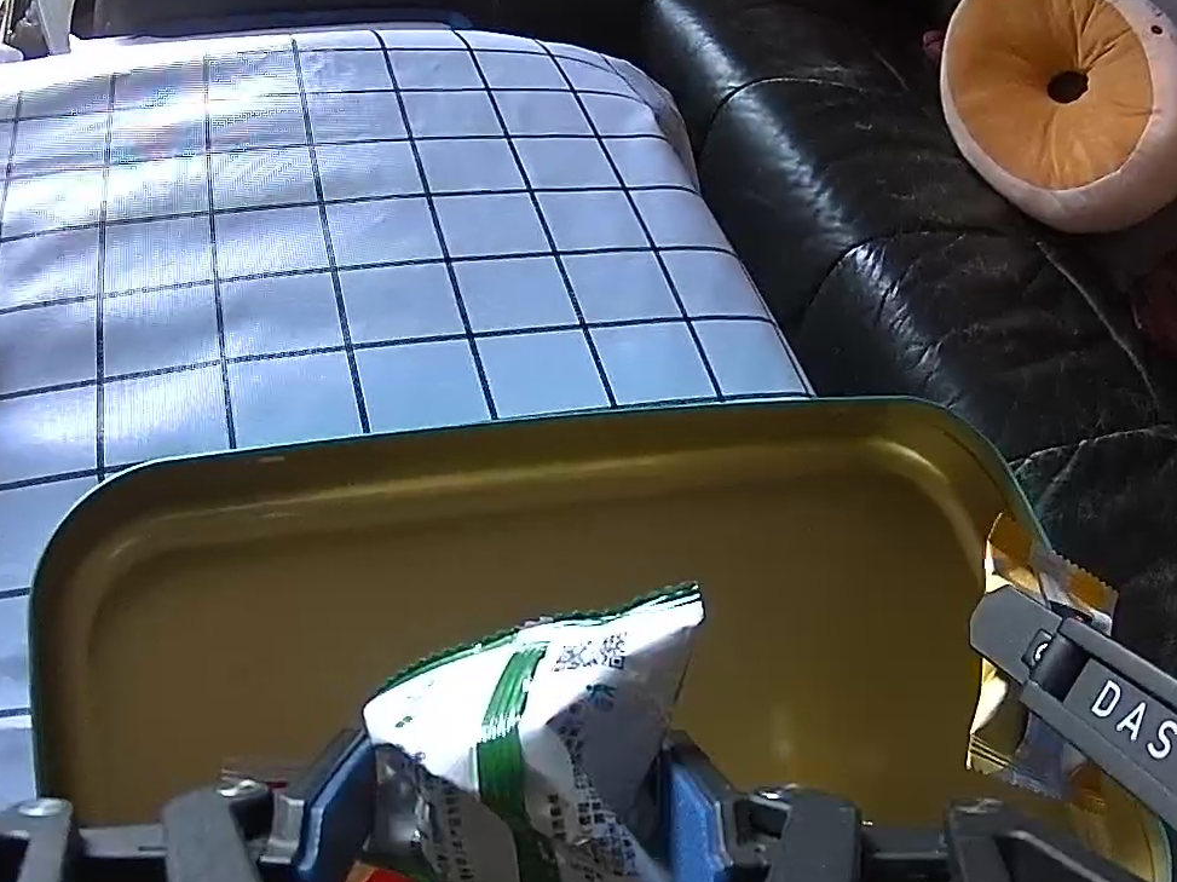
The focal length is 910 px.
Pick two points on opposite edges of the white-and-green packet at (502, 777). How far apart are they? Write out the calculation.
Actual span ≈ 4.1 cm
Opposite edges: (378, 780), (662, 774)
Span in the image = √((662 - 378)² + (780 - 774)²) = 284 px
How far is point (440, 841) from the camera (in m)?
0.126
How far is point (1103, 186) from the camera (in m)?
0.745
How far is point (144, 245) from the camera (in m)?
0.280
